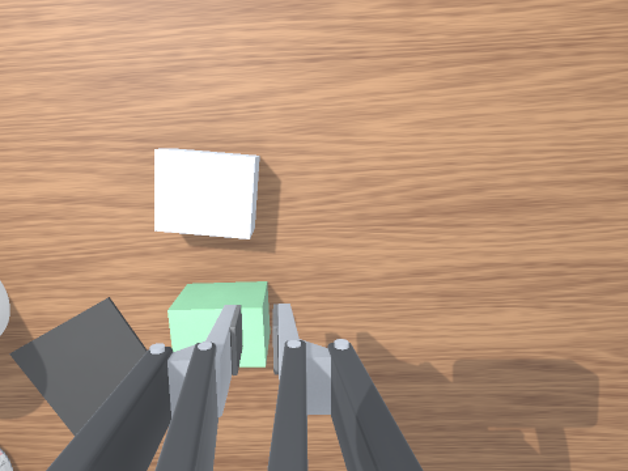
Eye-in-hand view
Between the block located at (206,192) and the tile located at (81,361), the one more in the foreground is the block.
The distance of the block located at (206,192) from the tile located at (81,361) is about 18 centimetres.
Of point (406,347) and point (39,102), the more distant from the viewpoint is point (406,347).
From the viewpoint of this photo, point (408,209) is 28 centimetres away.
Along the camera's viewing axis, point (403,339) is 30 centimetres out.
